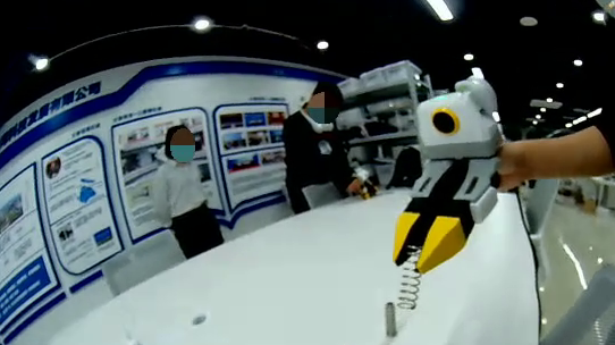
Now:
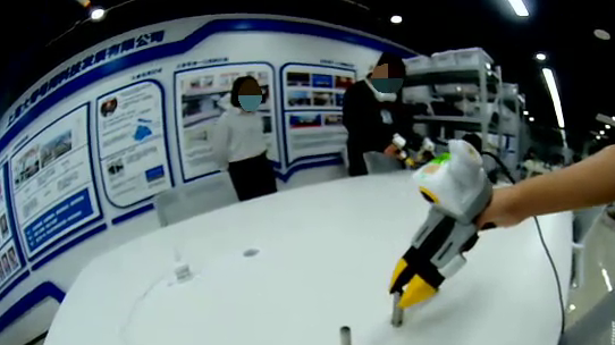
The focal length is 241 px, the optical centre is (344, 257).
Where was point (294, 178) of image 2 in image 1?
[239, 224]
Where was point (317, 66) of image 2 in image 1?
[248, 105]
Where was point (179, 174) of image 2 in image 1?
[127, 234]
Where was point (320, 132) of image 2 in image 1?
[258, 172]
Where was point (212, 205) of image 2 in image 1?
[160, 267]
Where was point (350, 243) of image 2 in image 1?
[297, 293]
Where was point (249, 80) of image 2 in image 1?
[180, 129]
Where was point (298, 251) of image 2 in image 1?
[246, 311]
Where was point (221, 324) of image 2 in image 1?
out of view
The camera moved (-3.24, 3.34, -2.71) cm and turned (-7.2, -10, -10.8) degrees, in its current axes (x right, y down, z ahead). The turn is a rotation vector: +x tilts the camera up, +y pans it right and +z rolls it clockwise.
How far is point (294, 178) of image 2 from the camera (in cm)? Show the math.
In image 1: (239, 224)
Lens distortion: too large to triangulate
Estimated depth ≈ 234.7 cm
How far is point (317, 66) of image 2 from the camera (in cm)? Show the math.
In image 1: (248, 105)
Lens distortion: too large to triangulate
Estimated depth ≈ 193.5 cm
